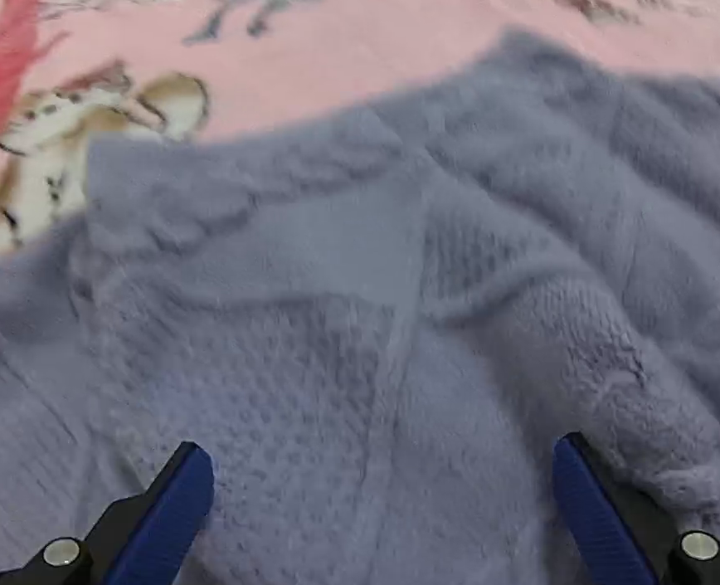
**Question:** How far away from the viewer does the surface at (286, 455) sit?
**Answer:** 127 mm

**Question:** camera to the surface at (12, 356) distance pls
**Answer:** 177 mm

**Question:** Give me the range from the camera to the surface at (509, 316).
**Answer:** 133 mm

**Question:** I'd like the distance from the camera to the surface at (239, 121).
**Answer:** 305 mm

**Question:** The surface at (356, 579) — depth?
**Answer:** 104 mm

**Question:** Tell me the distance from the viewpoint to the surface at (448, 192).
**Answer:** 177 mm

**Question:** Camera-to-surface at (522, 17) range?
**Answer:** 422 mm

